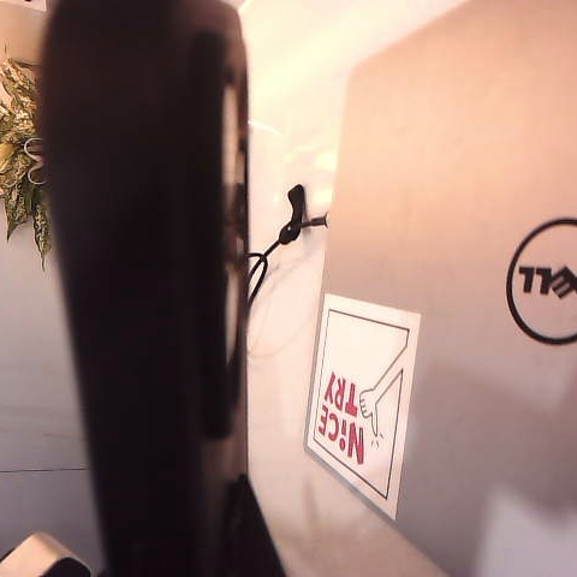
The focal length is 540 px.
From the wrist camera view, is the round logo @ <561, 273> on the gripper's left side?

No.

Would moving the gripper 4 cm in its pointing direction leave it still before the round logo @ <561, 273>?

Yes.

